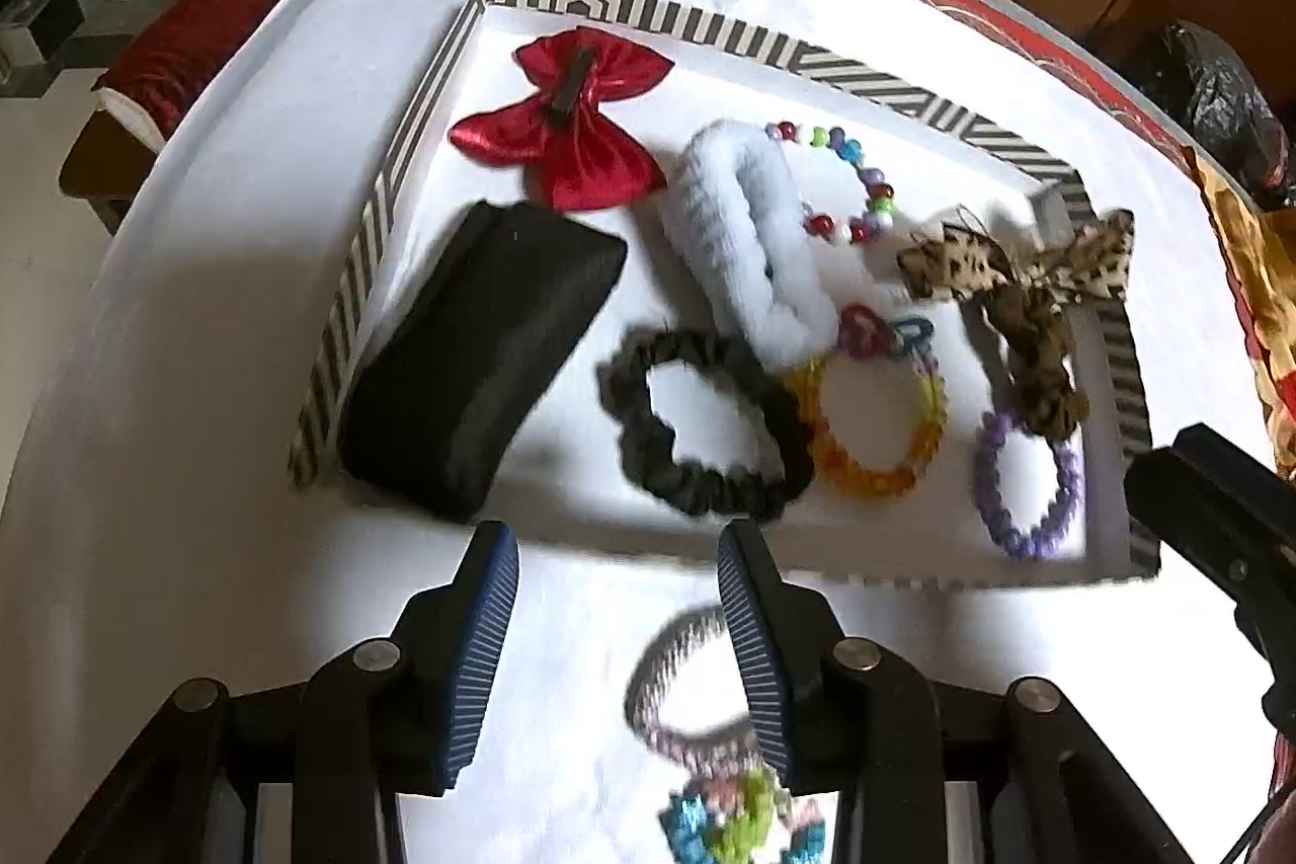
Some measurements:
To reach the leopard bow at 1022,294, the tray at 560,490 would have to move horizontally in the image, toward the right.
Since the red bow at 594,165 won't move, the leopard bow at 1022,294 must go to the left in the image to meet it.
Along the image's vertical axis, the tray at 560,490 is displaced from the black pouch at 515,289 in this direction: down.
